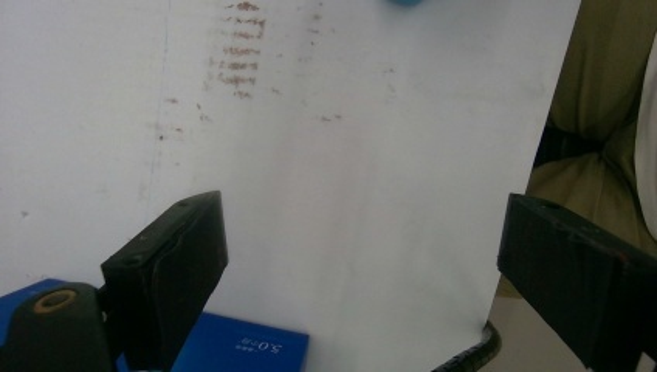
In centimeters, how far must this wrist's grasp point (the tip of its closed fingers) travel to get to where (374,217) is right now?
15.9

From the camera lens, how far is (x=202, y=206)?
85mm

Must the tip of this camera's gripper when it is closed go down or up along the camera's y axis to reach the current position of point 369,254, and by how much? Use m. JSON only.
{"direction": "down", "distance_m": 0.048}

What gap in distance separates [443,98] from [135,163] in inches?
10.05

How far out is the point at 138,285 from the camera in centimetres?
6.1

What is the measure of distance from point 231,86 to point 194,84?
0.031 m

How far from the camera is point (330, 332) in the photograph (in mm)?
286

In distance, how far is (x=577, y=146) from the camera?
417 mm

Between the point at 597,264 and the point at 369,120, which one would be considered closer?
the point at 597,264

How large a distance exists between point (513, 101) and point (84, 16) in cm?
34.3

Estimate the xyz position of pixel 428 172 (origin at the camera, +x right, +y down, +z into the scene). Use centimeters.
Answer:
(7.7, -1.1, 26.1)

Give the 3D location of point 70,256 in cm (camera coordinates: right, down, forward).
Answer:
(-23.2, 6.3, 29.9)

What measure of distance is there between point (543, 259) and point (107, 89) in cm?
32.0

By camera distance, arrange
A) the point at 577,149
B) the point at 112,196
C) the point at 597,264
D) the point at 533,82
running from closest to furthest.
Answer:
1. the point at 597,264
2. the point at 533,82
3. the point at 112,196
4. the point at 577,149

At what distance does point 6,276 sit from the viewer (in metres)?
0.308

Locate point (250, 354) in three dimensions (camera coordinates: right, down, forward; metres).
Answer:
(-0.060, 0.128, 0.255)

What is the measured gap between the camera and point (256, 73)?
26.3 cm

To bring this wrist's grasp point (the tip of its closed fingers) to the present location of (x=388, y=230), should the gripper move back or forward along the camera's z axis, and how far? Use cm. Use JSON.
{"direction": "forward", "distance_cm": 15.7}

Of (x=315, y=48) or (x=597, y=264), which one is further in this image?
(x=315, y=48)

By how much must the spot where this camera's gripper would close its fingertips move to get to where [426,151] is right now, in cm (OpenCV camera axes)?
(6.6, -3.5, 14.6)

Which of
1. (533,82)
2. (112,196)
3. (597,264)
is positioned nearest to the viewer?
(597,264)

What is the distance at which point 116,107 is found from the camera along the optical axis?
277mm

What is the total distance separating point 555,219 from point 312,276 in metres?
0.226

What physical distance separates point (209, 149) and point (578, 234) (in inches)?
10.10

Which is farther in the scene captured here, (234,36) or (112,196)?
(112,196)

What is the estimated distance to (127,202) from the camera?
0.287m

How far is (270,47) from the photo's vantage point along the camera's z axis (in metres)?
0.259
